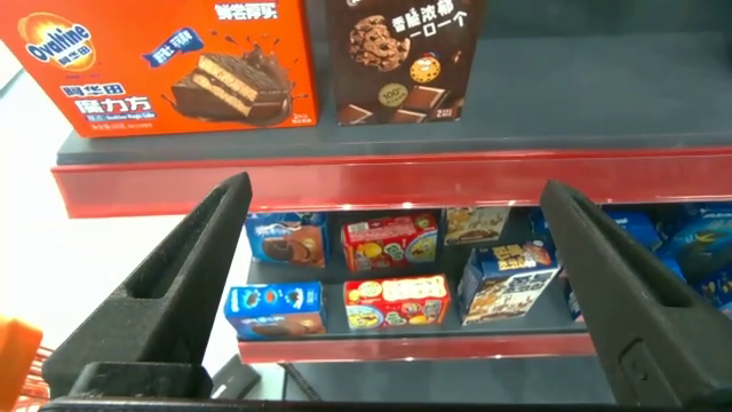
The straight-line distance between the surface at <197, 147> and the surface at <533, 89> is 207 millimetres.
The distance of the surface at <255, 38> from the surface at <440, 262> is about 393 millimetres.
Comparing the surface at <166, 177> and the surface at <440, 262>, the more distant object is the surface at <440, 262>.
Going straight from the surface at <158, 371> to the surface at <668, 58> covers 345 millimetres.
The estimated depth of the surface at <158, 371> from the camera is 66 millimetres.
Of the surface at <255, 38> and the surface at <668, 58>, the more remote from the camera is the surface at <668, 58>.
Measured from the camera, the surface at <197, 147> is 211 millimetres away.
